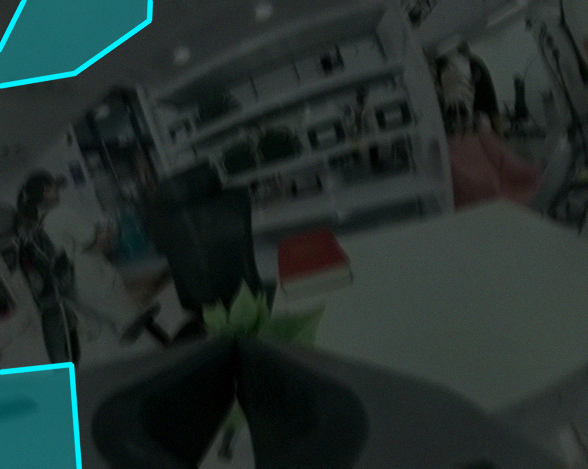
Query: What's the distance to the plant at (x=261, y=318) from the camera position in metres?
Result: Approximately 0.29 meters.
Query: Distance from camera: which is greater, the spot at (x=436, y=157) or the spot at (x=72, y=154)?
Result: The spot at (x=72, y=154).
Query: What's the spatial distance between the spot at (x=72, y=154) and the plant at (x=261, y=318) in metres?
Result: Approximately 5.32 meters.
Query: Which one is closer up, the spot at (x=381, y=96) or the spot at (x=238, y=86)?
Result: The spot at (x=381, y=96).
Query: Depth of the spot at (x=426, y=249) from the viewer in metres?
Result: Approximately 0.59 meters.
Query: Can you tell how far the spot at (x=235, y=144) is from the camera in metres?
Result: Approximately 1.63 meters.
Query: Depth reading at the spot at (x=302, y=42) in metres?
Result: Approximately 1.41 meters.
